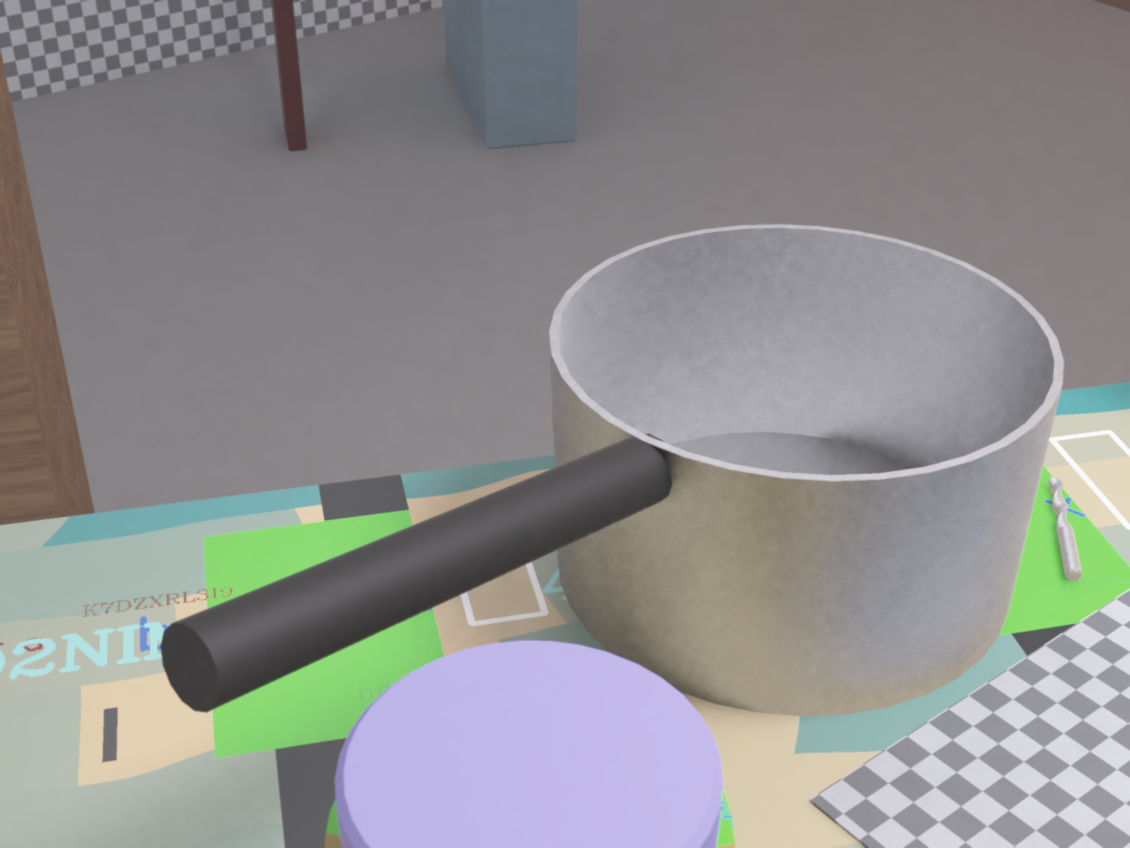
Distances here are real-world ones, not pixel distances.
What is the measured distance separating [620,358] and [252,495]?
15.3cm

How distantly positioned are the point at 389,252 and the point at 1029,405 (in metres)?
2.06

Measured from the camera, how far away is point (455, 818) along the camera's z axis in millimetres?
320

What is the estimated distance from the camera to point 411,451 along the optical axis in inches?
80.68

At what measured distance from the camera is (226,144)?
2901 mm

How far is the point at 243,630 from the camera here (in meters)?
0.36

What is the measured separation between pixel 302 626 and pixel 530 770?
0.232 feet

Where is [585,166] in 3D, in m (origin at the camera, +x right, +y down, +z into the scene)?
(0.036, -0.463, 2.818)

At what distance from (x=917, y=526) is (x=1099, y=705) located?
10.1cm

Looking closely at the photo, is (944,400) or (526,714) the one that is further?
(944,400)

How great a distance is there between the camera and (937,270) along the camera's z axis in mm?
577

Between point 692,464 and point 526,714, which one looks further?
point 692,464

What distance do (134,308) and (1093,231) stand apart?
1.55 meters

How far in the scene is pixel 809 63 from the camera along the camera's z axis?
3257 mm

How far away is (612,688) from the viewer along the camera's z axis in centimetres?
35.2

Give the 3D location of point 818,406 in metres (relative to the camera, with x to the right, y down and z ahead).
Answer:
(0.102, -0.007, 0.632)

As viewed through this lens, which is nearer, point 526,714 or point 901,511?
point 526,714

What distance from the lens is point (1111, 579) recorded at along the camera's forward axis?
56.8 centimetres

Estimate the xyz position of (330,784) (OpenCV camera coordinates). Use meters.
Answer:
(-0.072, 0.111, 0.484)

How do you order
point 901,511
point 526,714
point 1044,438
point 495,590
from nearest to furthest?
point 526,714, point 901,511, point 1044,438, point 495,590

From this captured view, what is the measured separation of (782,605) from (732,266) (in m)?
0.17

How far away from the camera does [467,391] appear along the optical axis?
2175 mm

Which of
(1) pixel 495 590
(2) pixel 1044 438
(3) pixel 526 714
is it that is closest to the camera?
(3) pixel 526 714
